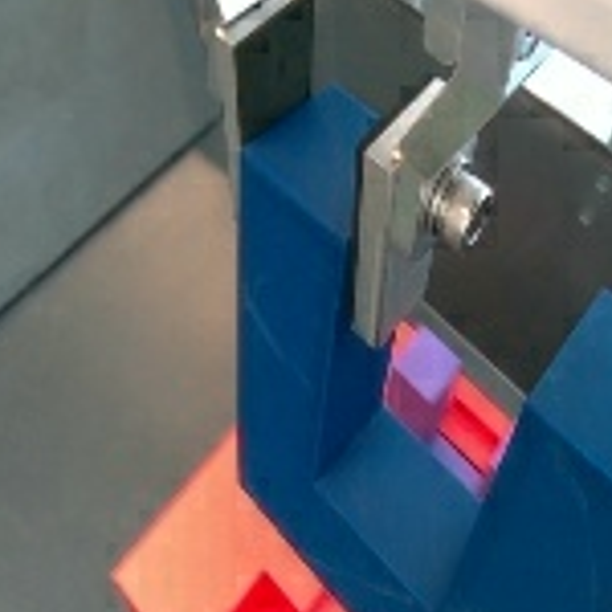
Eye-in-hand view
Behind the spot at (556, 214), at a greater camera distance, sits the spot at (26, 75), by 8.6 centimetres.
The spot at (136, 271) appears at a camera distance of 53.3 centimetres.
Comparing how far the spot at (234, 267) and the spot at (381, 299) are from the camera, the nearer is the spot at (381, 299).
In camera coordinates, the spot at (75, 369) has a depth of 48.7 centimetres.
